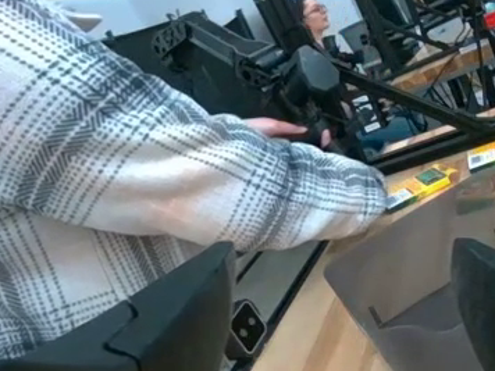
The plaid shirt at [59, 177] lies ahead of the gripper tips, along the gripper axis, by 9 inches.
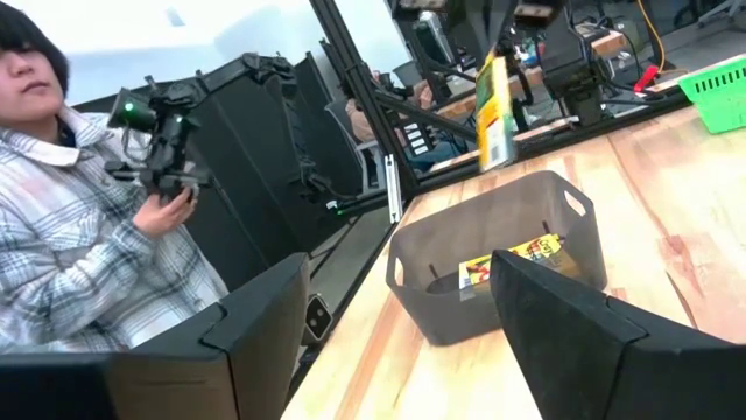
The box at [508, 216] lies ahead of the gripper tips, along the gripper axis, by 12 inches.
